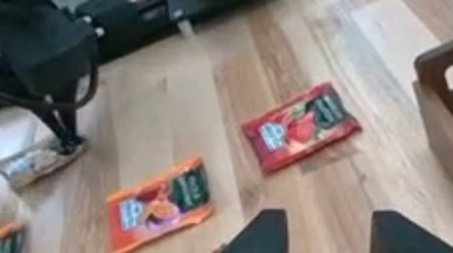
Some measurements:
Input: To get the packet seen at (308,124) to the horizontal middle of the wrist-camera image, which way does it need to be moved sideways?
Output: left
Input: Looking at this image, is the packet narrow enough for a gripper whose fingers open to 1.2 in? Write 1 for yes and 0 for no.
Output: 0
